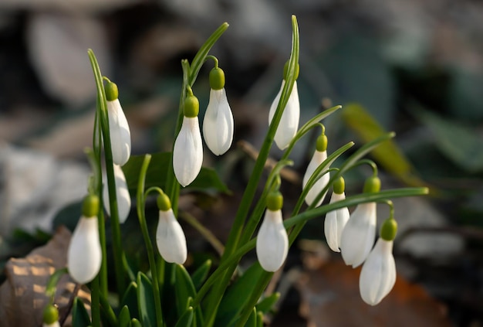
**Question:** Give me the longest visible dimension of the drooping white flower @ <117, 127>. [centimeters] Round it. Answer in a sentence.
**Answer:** I'd say 2 cm.

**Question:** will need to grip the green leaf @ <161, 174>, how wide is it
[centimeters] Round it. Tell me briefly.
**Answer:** Around 1 cm, I'd say.

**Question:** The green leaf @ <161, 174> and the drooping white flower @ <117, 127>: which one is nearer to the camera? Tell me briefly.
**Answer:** The drooping white flower, by the look of it.

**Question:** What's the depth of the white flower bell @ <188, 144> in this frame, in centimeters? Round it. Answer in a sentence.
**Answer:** That's 26 cm.

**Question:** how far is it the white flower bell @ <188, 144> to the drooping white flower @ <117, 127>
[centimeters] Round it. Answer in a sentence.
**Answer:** It comes to 2 cm.

